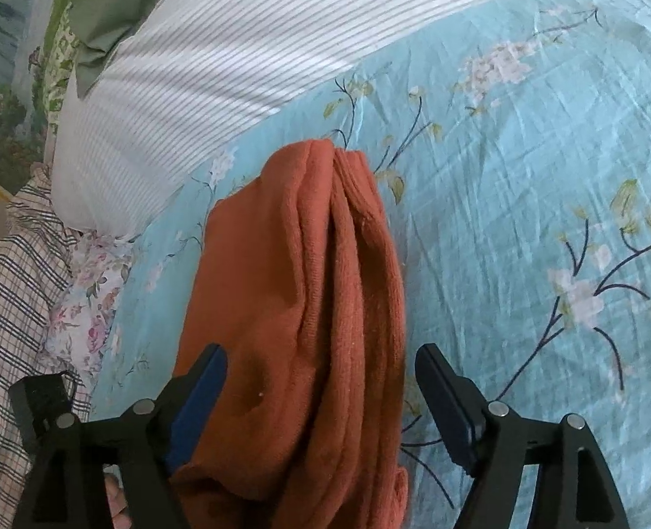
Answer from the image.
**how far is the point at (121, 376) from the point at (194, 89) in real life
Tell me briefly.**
Between the point at (194, 89) and the point at (121, 376), the distance is 53.8 centimeters.

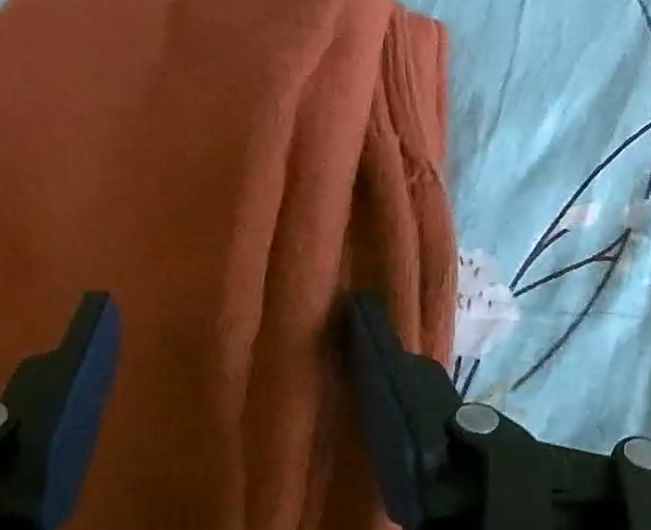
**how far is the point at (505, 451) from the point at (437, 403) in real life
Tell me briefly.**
Between the point at (437, 403) and the point at (505, 451), the distance is 1.5 centimeters.

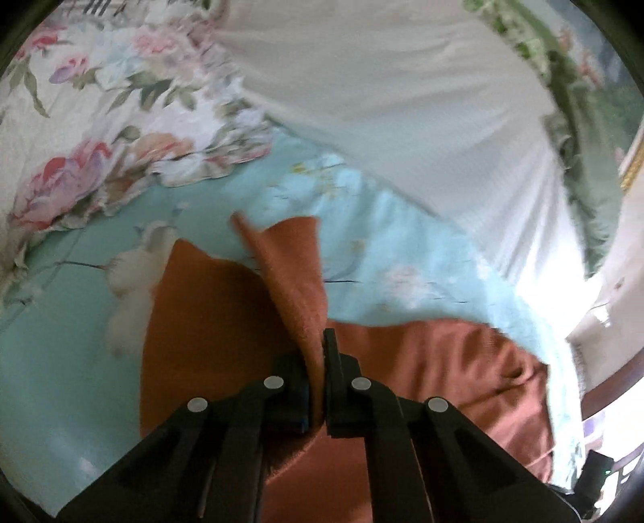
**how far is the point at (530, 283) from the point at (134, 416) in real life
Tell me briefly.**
Between the point at (134, 416) and the point at (530, 283), the distance is 73.5 centimeters.

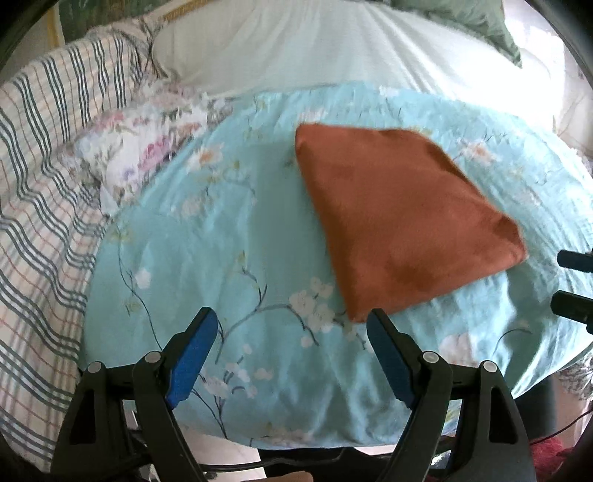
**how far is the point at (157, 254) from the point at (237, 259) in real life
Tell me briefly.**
Between the point at (237, 259) and the point at (157, 254), the distance is 13.0 centimeters.

